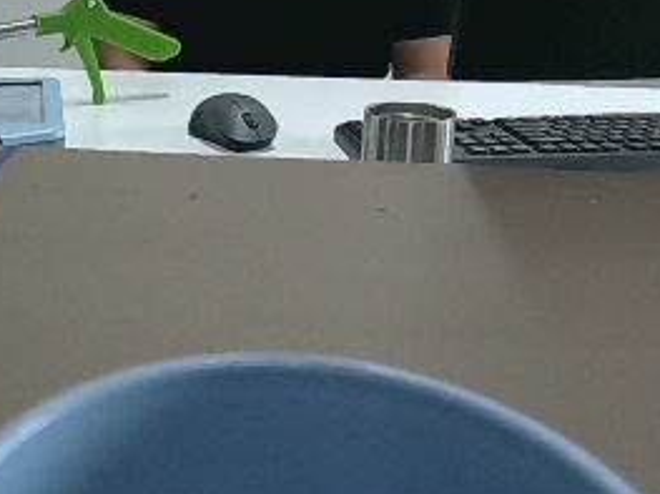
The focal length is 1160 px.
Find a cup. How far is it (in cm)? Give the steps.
Position in the image: (400, 129)
Endpoints: (362, 132), (452, 132)
Span in the image = 452 - 362 = 90 px
Real span ≈ 5.6 cm
Distance = focal length * real span / span in the image = 1160 * 5.6 / 90 = 72.2 cm
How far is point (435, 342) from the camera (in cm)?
45.9
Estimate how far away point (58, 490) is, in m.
0.15
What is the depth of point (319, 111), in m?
1.22
